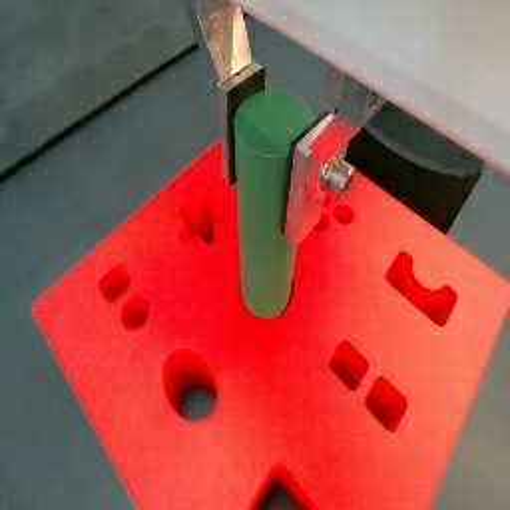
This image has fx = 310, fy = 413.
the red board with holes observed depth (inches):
6.9
